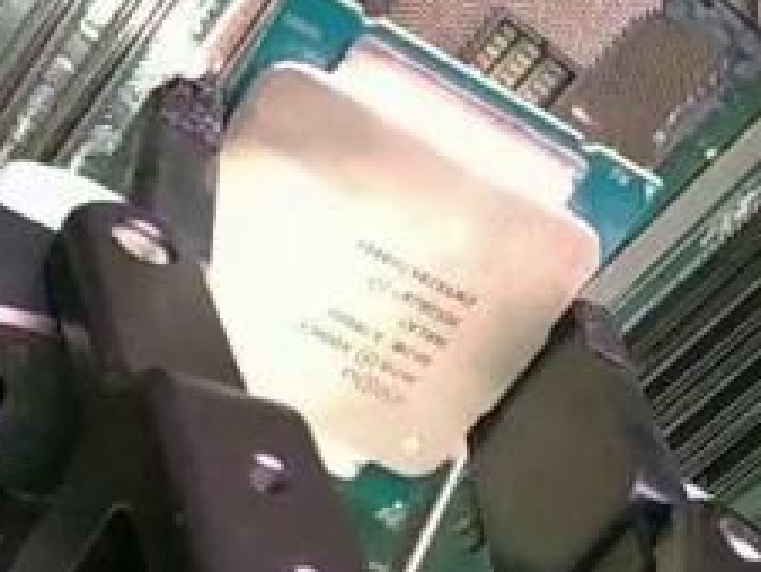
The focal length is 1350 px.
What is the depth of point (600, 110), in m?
0.192
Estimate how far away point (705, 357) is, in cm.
21.5
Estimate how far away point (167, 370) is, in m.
0.098
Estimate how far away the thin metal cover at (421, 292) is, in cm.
15.5
